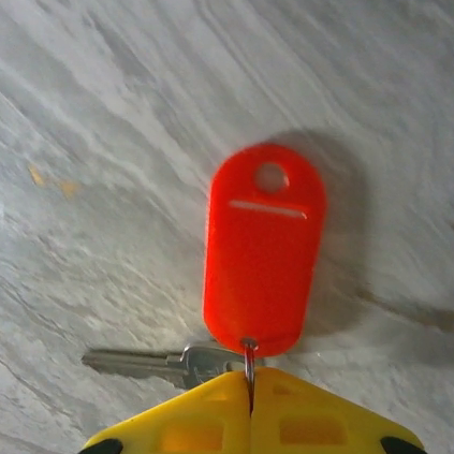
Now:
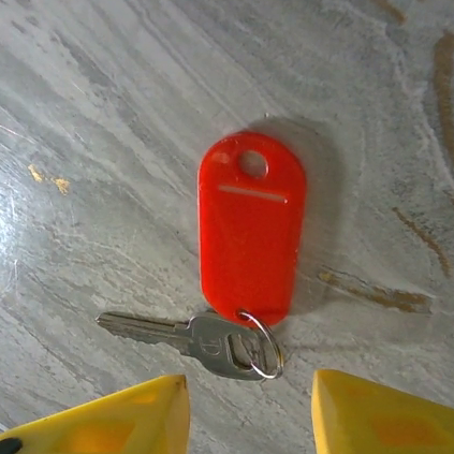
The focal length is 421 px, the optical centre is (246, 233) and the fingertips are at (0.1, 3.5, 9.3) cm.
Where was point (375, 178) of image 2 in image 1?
[436, 192]
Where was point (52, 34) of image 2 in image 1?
[85, 17]
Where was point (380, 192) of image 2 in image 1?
[440, 207]
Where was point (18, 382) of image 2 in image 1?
out of view
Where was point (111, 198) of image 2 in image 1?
[128, 206]
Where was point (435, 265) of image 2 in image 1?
out of view
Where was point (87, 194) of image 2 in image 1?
[99, 202]
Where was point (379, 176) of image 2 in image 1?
[441, 190]
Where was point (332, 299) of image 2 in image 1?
[367, 318]
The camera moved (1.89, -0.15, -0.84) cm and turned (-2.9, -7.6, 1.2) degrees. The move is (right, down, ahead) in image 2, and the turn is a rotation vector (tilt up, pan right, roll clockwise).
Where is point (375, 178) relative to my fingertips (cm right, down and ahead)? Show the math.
Match in image 1: (436, 192)
Lens distortion: small
Without the rotation = (436, 192) rotated by (2.9, 7.6, -1.2) degrees = (508, 162)
Shift in x = 508 - 375 = 133 px
Pixels from centre = 508 - 246 = 262 px
Depth = (focal length * move right - pixels from centre * move ahead) / shift = (421 * 1.89 - 262 * (-0.84)) / 133 = (795.69 - (-220.08)) / 133 = 1015.77 / 133 = 7.6 cm
Right of the camera = (x - centre x) * depth / focal length = (375 - 246) * 7.6 / 421 = 2.3 cm
Down from the camera = (y - centre y) * depth / focal length = (178 - 233) * 7.6 / 421 = -1.0 cm
Offset = (right, down, depth) - fingertips = (2.3, -1.0, 7.6) - (0.1, 3.5, 9.3) = (2.2, -4.5, -1.7) cm
If I closed now, would that point be between the fingertips? no
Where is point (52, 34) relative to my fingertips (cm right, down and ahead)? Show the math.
Match in image 1: (85, 17)
Lens distortion: small
Without the rotation = (85, 17) rotated by (2.9, 7.6, -1.2) degrees = (138, 2)
Shift in x = 138 - 52 = 86 px
Pixels from centre = 138 - 246 = -108 px
Depth = (focal length * move right - pixels from centre * move ahead) / shift = (421 * 1.89 - (-108) * (-0.84)) / 86 = (795.69 - 90.72) / 86 = 704.97 / 86 = 8.2 cm
Right of the camera = (x - centre x) * depth / focal length = (52 - 246) * 8.2 / 421 = -3.8 cm
Down from the camera = (y - centre y) * depth / focal length = (34 - 233) * 8.2 / 421 = -3.9 cm
Offset = (right, down, depth) - fingertips = (-3.8, -3.9, 8.2) - (0.1, 3.5, 9.3) = (-3.9, -7.4, -1.1) cm
If I closed now, would that point be between the fingertips? no
